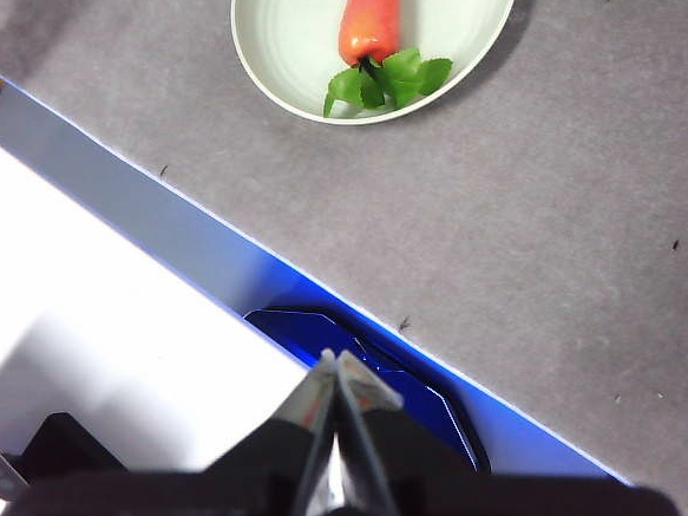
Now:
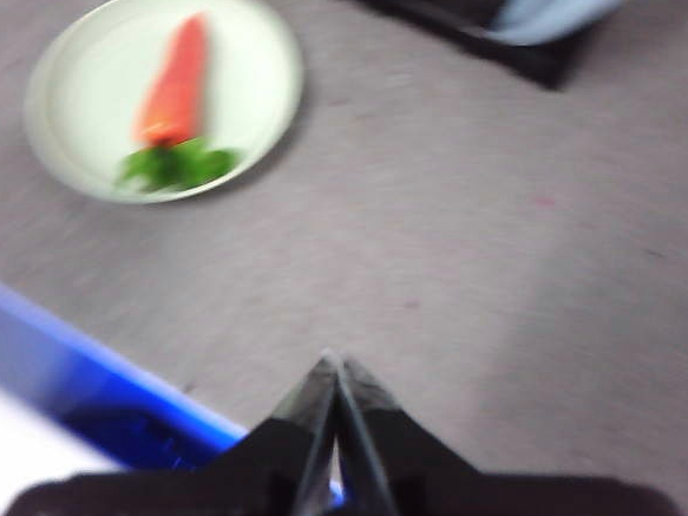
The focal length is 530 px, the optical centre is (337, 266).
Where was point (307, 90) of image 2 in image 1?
out of view
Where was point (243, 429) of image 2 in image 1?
[464, 372]
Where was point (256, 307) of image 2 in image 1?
[475, 241]
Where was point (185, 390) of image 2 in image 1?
[399, 327]
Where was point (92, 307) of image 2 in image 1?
[304, 238]
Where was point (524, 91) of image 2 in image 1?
out of view
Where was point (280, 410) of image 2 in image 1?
on the gripper
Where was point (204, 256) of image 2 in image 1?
[415, 184]
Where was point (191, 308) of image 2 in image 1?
[403, 241]
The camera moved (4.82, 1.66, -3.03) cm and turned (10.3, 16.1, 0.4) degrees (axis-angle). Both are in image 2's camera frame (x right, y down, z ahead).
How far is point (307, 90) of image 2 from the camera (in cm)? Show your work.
Same point in image 1: out of view, so can't triangulate
Depth by eye ≈ 44.7 cm
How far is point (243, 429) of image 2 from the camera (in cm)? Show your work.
Same point in image 1: (464, 372)
Lens distortion: small
With the camera's turn undone = (464, 372) rotated by (-10.3, -16.1, -0.4) degrees = (316, 472)
Parallax in x = 316 - 243 = 73 px
Pixels from centre = 316 - 337 = -21 px
Depth = (focal length × move right - pixels from centre × move ahead) / parallax = (530 × 4.82 - (-21) × (-3.03)) / 73 = (2554.6 - 63.63) / 73 = 2490.97 / 73 = 34.1 cm
